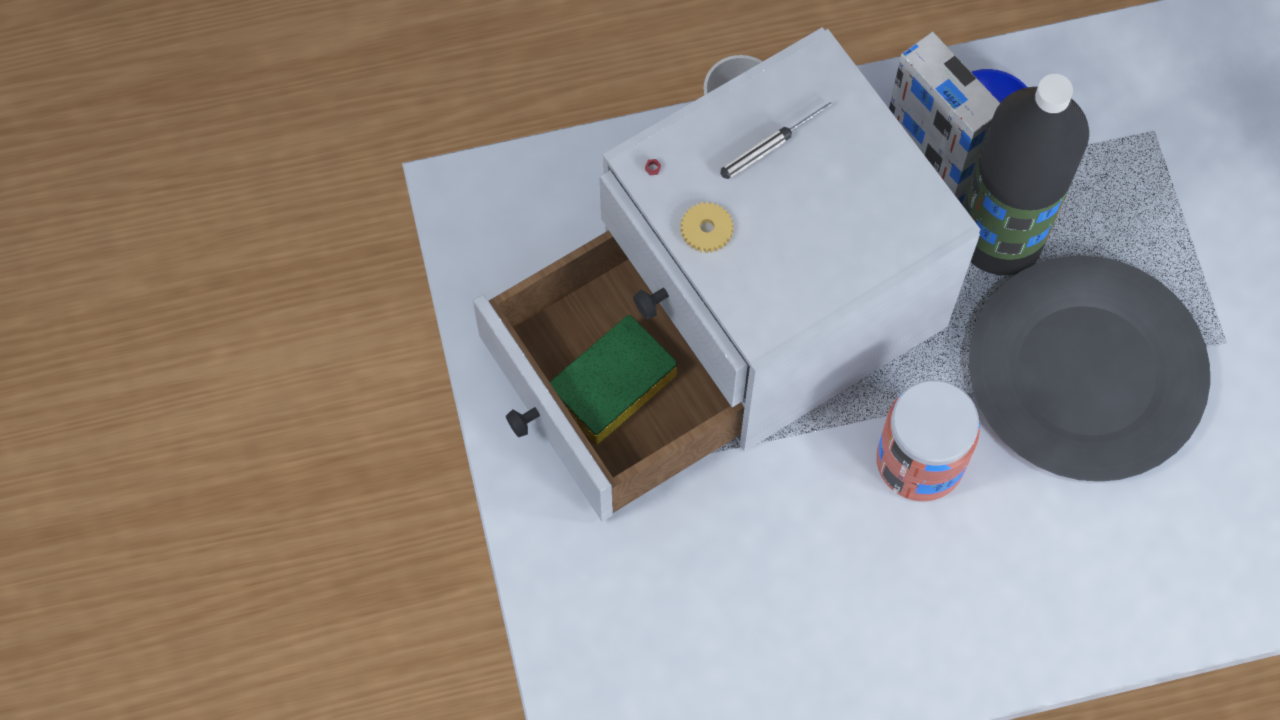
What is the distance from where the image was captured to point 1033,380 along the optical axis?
7.050 ft

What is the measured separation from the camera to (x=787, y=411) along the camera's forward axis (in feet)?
6.873

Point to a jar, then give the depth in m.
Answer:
[928, 440], 2.006 m

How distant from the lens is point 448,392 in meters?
2.969

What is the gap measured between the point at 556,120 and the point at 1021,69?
981mm

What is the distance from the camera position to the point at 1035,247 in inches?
84.38

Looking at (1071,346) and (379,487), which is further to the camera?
(379,487)

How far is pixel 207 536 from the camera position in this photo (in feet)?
9.509

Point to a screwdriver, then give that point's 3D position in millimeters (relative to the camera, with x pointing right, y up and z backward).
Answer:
(763,148), at (111, 189, -1981)

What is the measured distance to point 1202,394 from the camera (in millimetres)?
2133

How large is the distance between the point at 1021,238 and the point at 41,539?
4.709 feet

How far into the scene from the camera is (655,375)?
6.913 feet

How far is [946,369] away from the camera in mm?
2157

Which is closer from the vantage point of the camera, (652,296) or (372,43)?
(652,296)

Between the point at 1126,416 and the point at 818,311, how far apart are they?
38.2 cm

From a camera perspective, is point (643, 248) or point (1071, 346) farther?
point (1071, 346)

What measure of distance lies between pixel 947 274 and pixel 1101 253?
260 mm

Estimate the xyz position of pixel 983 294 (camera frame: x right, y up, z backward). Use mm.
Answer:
(339, 65, -2185)

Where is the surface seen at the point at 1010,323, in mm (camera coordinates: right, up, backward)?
(362, 36, -2163)
